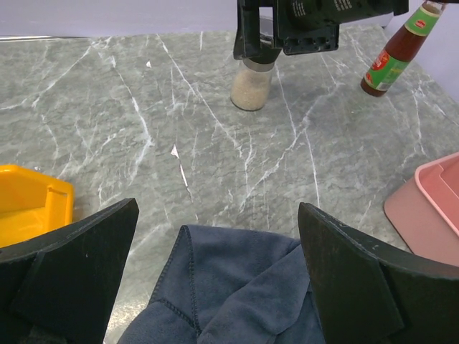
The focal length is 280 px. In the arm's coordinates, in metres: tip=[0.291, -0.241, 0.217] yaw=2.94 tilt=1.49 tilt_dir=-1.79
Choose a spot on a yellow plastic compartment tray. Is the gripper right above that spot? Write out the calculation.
Yellow plastic compartment tray: pixel (36, 200)
Going straight down, the gripper lands at: (191, 289)
Offset right in the picture ~ -0.183 m
Offset up in the picture ~ 0.082 m
Picture right, in the arm's axes = (cos(yaw), sin(yaw)) = (cos(2.94), sin(2.94)) = (-0.980, 0.200)
Picture up, in the arm's axes = (-sin(yaw), cos(yaw)) = (-0.200, -0.980)
Move = offset right * picture right + offset up * picture up = -0.183 * (-0.980, 0.200) + 0.082 * (-0.200, -0.980) = (0.163, -0.117) m
New position = tip + move = (0.291, -0.241) + (0.163, -0.117) = (0.454, -0.358) m
Length of the move = sqrt(0.163**2 + (-0.117)**2) = 0.201 m
Lined up (within 0.02 m)? 0.201 >= 0.02, so no
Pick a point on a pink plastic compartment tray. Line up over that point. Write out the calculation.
Pink plastic compartment tray: pixel (423, 209)
Going straight down, the gripper lands at: (191, 289)
Offset right in the picture ~ 0.269 m
Offset up in the picture ~ 0.088 m
Picture right, in the arm's axes = (cos(yaw), sin(yaw)) = (cos(2.94), sin(2.94)) = (-0.980, 0.200)
Picture up, in the arm's axes = (-sin(yaw), cos(yaw)) = (-0.200, -0.980)
Move = offset right * picture right + offset up * picture up = 0.269 * (-0.980, 0.200) + 0.088 * (-0.200, -0.980) = (-0.281, -0.032) m
New position = tip + move = (0.291, -0.241) + (-0.281, -0.032) = (0.010, -0.273) m
Length of the move = sqrt((-0.281)**2 + (-0.032)**2) = 0.283 m
Lined up already (within 0.02 m)? 0.283 >= 0.02, so no
